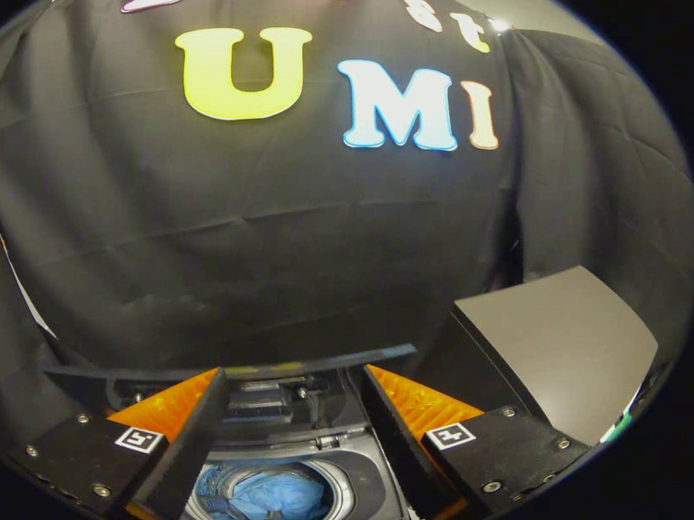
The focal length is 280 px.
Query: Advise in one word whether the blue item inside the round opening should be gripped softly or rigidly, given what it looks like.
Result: Softly
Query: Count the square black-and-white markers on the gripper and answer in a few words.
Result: Two markers
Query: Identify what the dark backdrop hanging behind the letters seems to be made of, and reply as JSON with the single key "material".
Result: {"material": "fabric"}
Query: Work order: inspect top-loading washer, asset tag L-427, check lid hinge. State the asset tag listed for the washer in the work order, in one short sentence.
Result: The washer's asset tag is L-427.
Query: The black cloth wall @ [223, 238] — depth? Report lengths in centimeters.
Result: The distance from the camera to the black cloth wall @ [223, 238] is 57.9 cm.
